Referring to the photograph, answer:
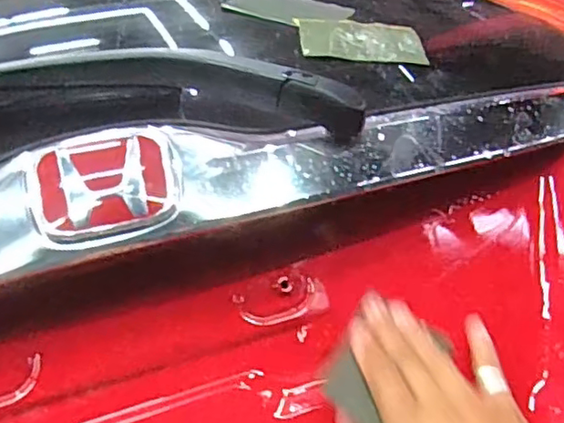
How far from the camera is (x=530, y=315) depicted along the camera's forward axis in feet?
1.48

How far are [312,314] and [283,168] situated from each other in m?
0.11

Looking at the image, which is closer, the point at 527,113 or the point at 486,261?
the point at 486,261

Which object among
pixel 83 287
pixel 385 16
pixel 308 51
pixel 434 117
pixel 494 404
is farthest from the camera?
pixel 385 16

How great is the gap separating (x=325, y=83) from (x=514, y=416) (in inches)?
10.34

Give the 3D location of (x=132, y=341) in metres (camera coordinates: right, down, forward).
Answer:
(-0.102, 0.089, 0.434)

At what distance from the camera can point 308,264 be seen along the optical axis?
0.47m

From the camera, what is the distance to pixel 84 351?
16.85 inches

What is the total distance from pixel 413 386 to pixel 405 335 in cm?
4.7

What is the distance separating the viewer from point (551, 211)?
0.48 metres

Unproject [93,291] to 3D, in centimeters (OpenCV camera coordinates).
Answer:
(-13.1, 5.5, 43.8)

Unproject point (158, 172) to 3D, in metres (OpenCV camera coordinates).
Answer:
(-0.084, -0.027, 0.422)

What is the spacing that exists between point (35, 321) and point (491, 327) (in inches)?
12.75

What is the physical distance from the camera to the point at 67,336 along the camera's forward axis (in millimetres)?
430

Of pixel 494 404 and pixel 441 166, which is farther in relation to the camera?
pixel 441 166

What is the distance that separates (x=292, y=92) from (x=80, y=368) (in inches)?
9.50

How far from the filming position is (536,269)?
46.5cm

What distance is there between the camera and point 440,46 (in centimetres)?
57.3

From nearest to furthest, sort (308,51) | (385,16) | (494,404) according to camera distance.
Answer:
(494,404) → (308,51) → (385,16)

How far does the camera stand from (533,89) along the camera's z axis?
1.815 ft

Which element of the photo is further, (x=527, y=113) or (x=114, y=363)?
(x=527, y=113)

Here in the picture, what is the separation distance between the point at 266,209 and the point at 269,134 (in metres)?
0.07

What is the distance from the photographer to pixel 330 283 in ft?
1.52
